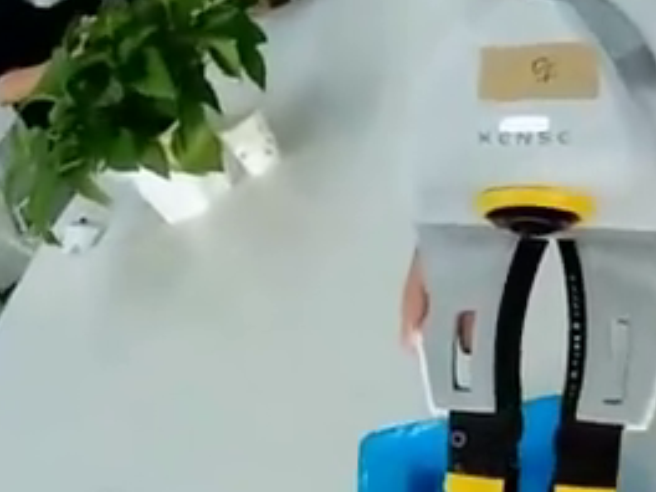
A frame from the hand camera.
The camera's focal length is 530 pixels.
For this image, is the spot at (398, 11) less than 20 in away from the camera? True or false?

false

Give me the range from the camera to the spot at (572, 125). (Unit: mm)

95 mm

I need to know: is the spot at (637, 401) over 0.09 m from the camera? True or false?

true

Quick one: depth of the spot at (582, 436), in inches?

5.5 in

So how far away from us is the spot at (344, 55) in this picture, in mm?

928 mm

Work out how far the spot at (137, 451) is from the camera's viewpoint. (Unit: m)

0.436 m

